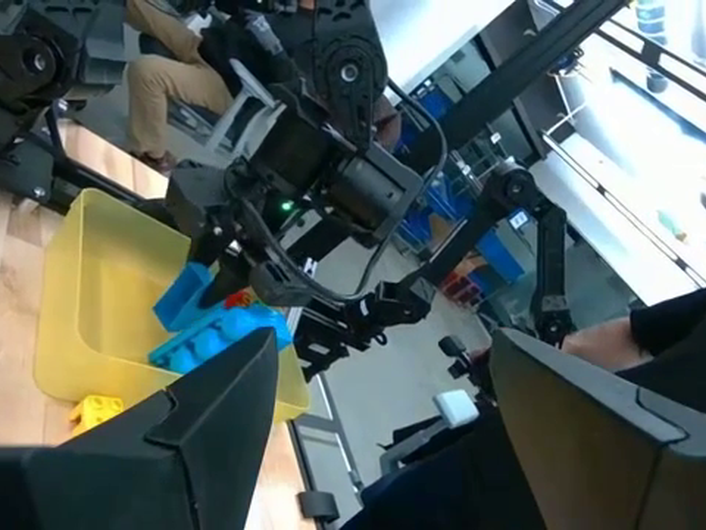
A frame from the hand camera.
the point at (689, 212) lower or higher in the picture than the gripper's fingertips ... higher
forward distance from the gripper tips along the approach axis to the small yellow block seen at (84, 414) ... 18.8 centimetres
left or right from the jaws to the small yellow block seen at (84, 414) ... left
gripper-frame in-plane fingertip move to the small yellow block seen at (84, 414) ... left: 20.0 centimetres and down: 15.9 centimetres
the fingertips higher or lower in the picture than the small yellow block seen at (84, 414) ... higher
